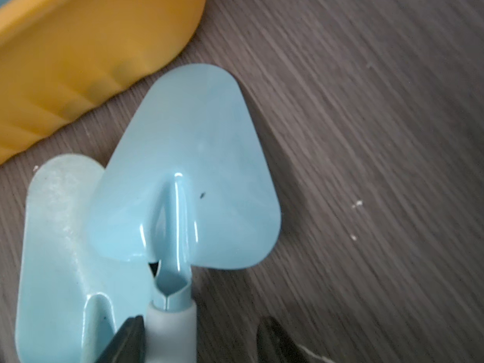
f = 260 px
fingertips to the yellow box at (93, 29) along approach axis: 31 mm
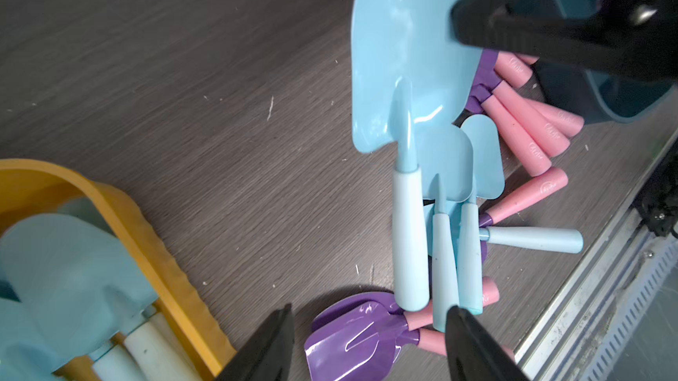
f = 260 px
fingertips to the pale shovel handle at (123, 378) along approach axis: 46 mm
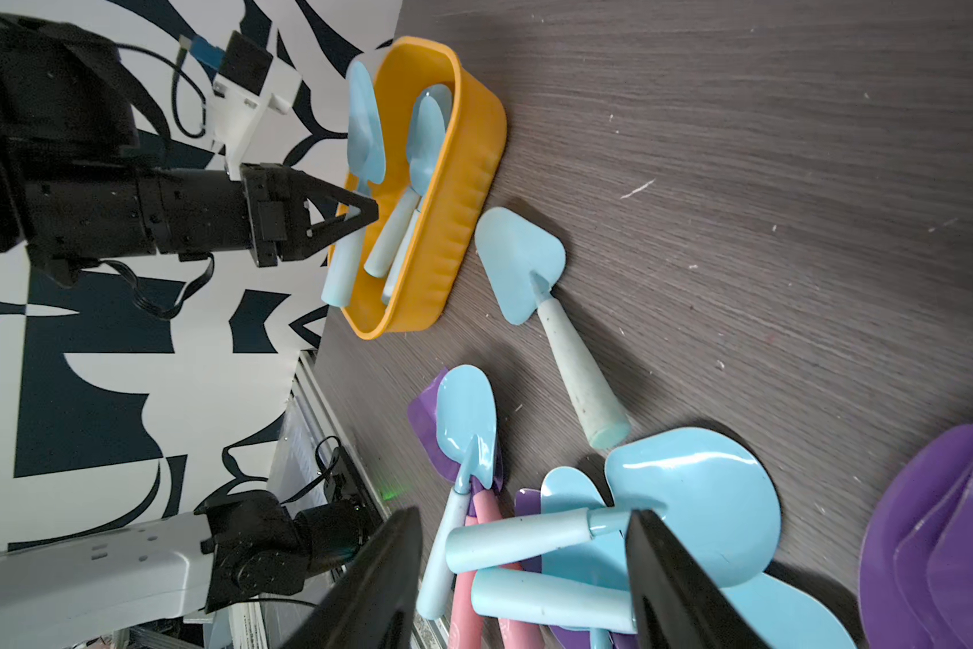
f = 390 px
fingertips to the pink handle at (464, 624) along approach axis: 96 mm
